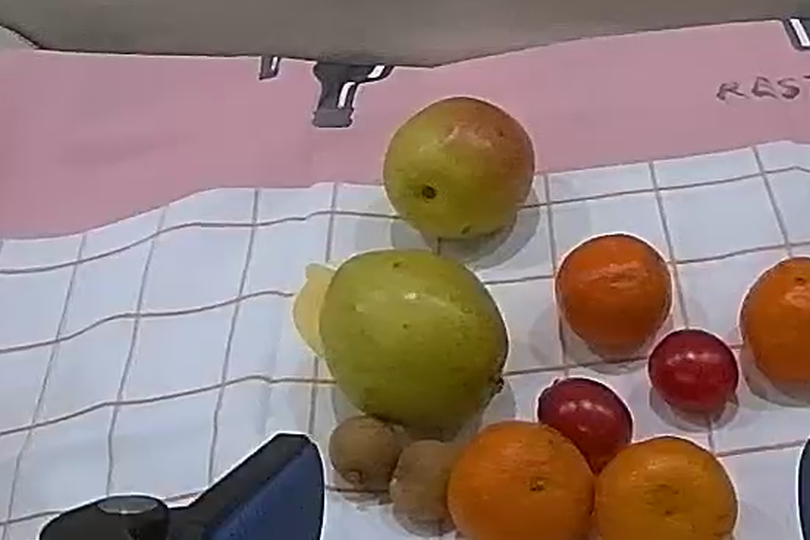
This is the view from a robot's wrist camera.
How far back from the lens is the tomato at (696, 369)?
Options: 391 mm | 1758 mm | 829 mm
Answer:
391 mm
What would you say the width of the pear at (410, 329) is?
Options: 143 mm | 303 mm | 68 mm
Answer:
68 mm
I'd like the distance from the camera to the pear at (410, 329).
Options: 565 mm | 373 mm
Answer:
373 mm
